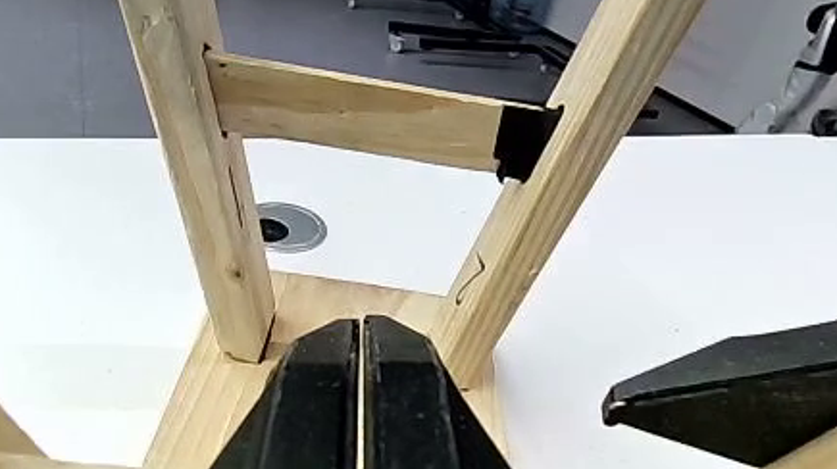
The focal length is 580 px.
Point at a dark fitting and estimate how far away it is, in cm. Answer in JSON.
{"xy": [528, 141], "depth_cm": 20.7}
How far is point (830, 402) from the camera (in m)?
0.097
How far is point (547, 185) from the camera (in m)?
0.209
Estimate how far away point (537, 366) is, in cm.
31.5
